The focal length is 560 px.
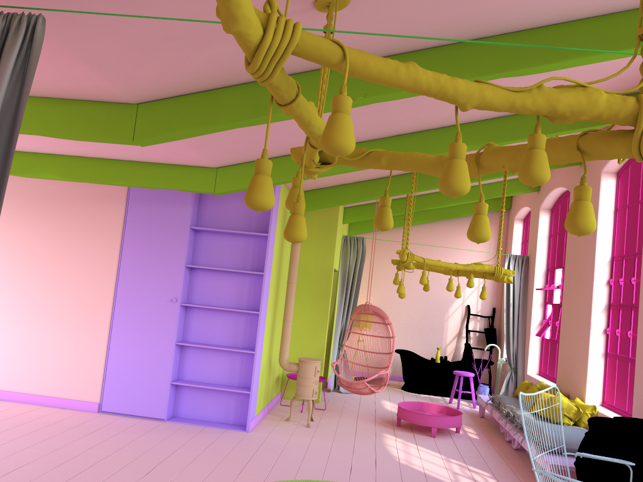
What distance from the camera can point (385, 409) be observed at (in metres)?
8.68

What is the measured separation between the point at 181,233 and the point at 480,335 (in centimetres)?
727

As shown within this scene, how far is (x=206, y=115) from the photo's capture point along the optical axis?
3.92 metres

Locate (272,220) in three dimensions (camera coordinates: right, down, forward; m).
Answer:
(-0.59, -0.33, 6.74)

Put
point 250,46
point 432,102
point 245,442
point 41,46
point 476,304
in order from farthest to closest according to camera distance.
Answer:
1. point 476,304
2. point 245,442
3. point 432,102
4. point 41,46
5. point 250,46

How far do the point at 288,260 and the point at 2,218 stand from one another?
3.78 meters

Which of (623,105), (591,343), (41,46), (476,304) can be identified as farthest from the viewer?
(476,304)

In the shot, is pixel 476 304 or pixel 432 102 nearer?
pixel 432 102

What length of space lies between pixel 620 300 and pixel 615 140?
5428mm

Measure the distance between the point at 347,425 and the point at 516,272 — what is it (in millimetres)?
4397

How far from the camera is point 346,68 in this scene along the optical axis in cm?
161

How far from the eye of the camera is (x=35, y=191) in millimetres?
7018

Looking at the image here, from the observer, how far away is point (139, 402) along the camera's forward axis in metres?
6.64

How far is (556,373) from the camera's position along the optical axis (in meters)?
8.56

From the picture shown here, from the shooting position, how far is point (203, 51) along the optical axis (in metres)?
3.37

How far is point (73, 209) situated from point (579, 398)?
6741mm

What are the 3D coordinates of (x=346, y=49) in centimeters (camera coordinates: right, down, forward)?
(7, -57, 162)

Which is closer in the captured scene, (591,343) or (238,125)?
(238,125)

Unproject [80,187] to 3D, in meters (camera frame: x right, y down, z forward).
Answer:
(-3.02, -0.74, 6.97)

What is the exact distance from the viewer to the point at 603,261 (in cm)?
689

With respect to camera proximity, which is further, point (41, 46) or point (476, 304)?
point (476, 304)

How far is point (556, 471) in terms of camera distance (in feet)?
17.7

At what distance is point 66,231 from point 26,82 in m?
5.12
